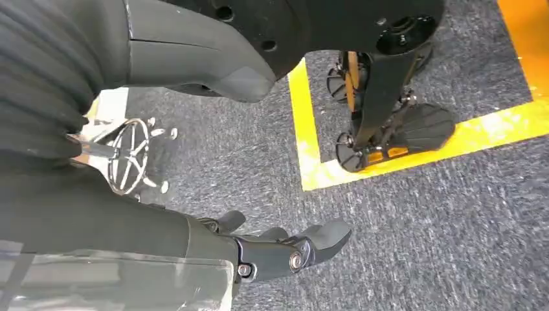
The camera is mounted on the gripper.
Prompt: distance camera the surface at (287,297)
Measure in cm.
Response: 76.8 cm

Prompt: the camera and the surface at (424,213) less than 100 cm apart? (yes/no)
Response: Yes

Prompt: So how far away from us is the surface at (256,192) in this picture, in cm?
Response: 89.9 cm

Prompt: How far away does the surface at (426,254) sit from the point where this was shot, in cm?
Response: 60.1 cm

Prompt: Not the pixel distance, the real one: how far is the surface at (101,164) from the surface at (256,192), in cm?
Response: 90.0 cm

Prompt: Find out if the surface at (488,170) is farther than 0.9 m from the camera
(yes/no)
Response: No

